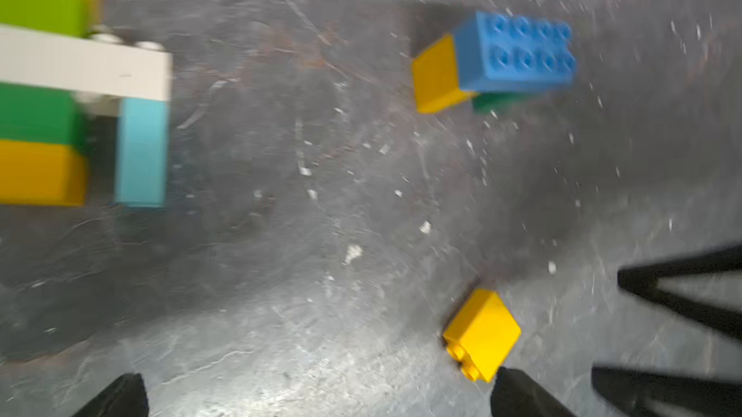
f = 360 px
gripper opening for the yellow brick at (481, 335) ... 4 centimetres
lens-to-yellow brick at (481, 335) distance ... 21 centimetres
